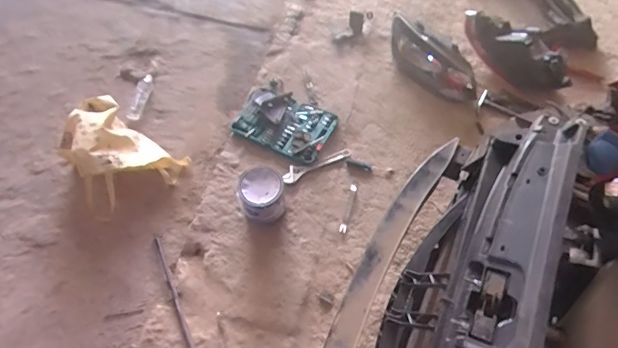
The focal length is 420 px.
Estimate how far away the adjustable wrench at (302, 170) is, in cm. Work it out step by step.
Edge pixels: (282, 180), (348, 149)
Real span parallel to the image plane ≈ 29.3 cm
Span in pixels = sqrt((348 - 282)^2 + (180 - 149)^2) = 73 px
Depth = focal length * real span / span in pixels = 420 * 29.3 / 73 = 168.6 cm
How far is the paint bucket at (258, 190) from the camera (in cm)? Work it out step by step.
Edge pixels: (261, 165), (261, 222)
Real span parallel to the image plane ≈ 20.6 cm
Span in pixels = 222 - 165 = 57 px
Depth = focal length * real span / span in pixels = 420 * 20.6 / 57 = 151.8 cm
